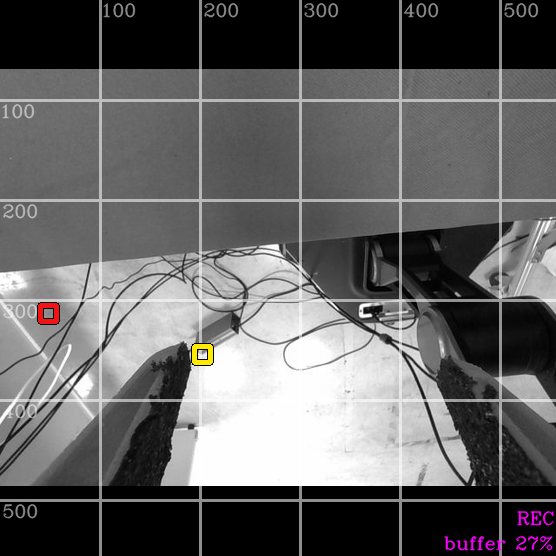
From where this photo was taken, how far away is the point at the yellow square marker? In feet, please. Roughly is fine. 5
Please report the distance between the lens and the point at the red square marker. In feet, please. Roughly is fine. 4
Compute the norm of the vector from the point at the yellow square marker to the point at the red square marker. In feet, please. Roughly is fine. 2
